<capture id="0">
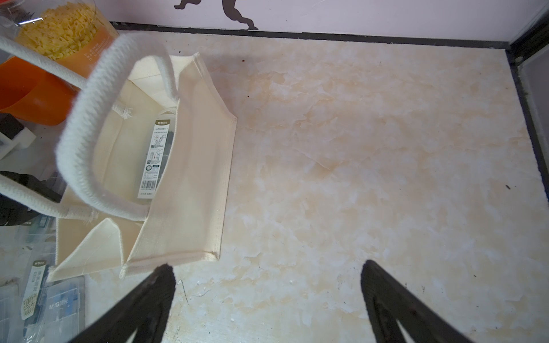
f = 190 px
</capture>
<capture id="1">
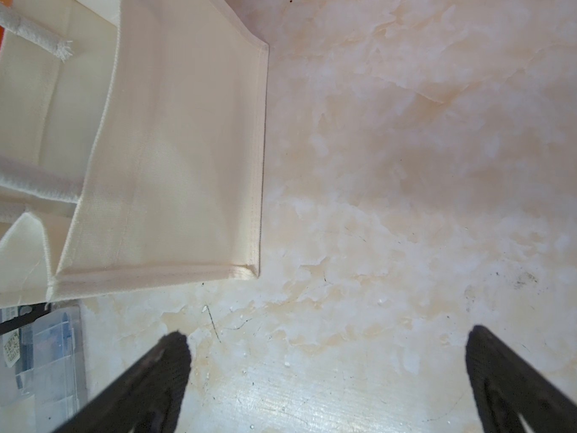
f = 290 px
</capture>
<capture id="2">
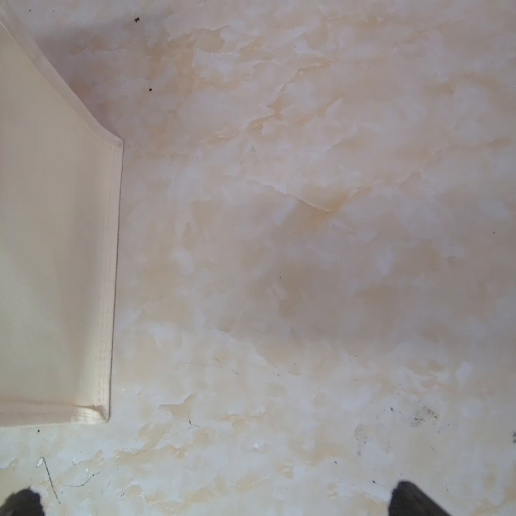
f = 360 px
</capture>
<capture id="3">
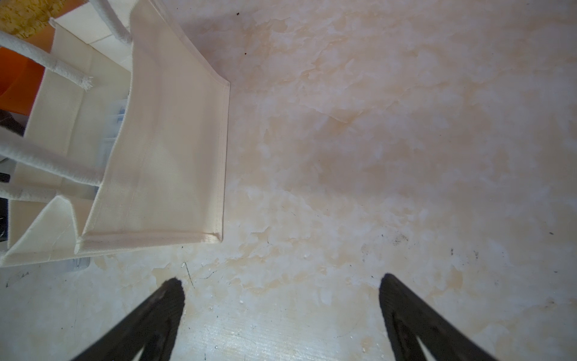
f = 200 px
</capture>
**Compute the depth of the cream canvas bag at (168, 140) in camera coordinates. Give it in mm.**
Around 211 millimetres

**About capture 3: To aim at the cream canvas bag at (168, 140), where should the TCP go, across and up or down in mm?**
120 millimetres left; 24 millimetres up

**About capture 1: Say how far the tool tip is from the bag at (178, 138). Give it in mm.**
Around 171 millimetres

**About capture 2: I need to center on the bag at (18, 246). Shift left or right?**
Left

